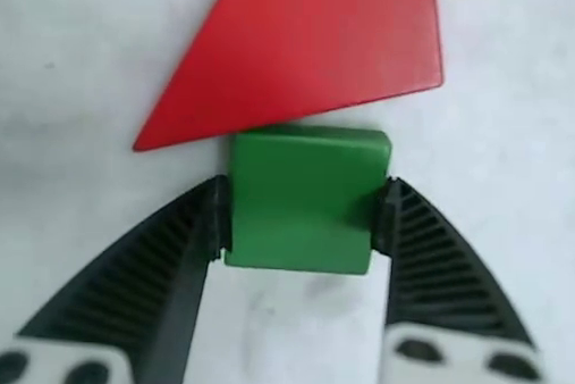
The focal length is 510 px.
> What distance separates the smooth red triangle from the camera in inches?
4 in.
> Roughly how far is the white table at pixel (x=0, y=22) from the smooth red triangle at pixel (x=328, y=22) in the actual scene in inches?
3 in.
